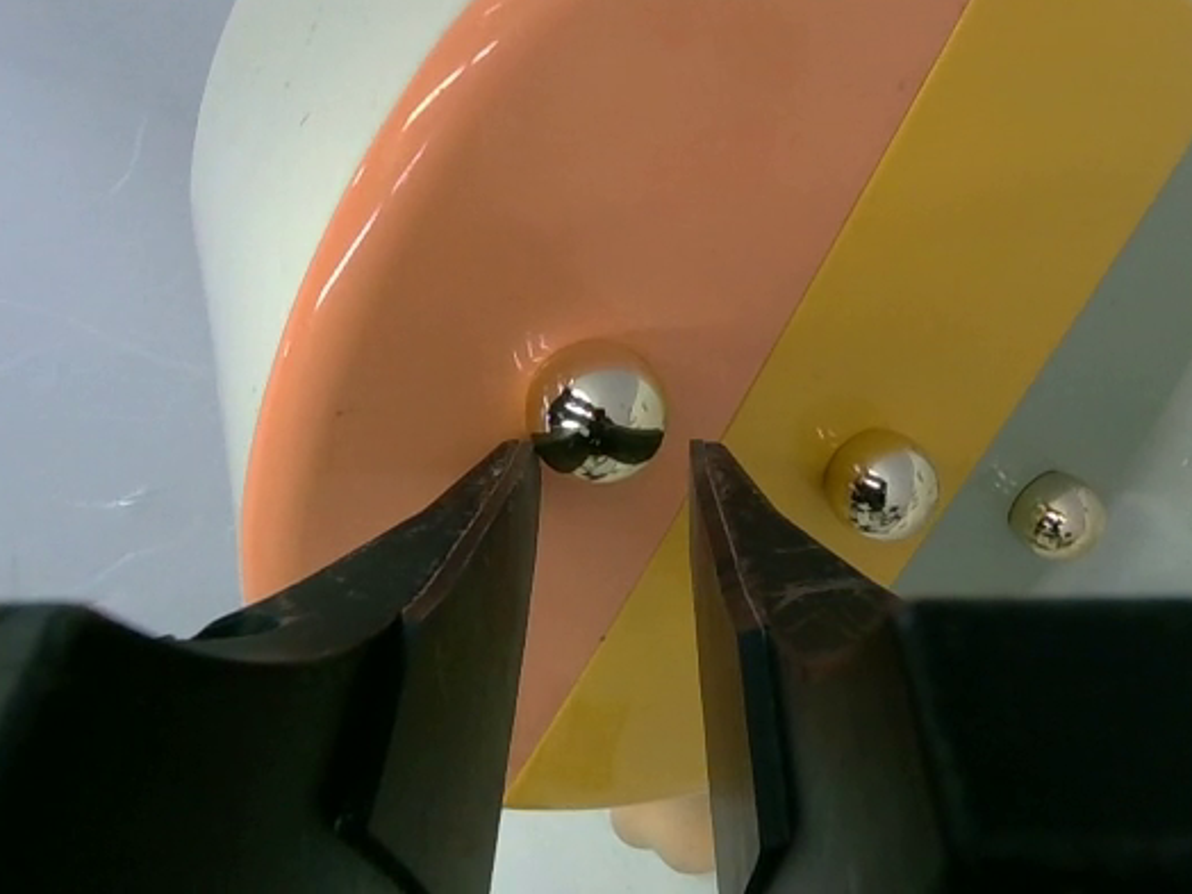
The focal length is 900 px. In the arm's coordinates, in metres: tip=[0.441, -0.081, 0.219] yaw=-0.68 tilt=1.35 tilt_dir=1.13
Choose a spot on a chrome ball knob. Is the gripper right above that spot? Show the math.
Chrome ball knob: pixel (594, 410)
Going straight down, the gripper lands at: (613, 457)
Error right in the picture ≈ 0.007 m (measured parallel to the ground, though from here the point appears left of the landing spot)
Error up in the picture ≈ 0.004 m
Picture right, in the arm's axes = (cos(yaw), sin(yaw)) = (cos(-0.68), sin(-0.68)) = (0.778, -0.629)
Picture up, in the arm's axes = (-sin(yaw), cos(yaw)) = (0.629, 0.778)
Move = error right × picture right + error up × picture up = 0.007 × (0.778, -0.629) + 0.004 × (0.629, 0.778) = (0.008, -0.001) m
New position = tip + move = (0.441, -0.081) + (0.008, -0.001) = (0.449, -0.082) m
Length of the move = √(0.008² + (-0.001)²) = 0.008 m
Lined up (within 0.02 m)? 0.008 < 0.02, so yes
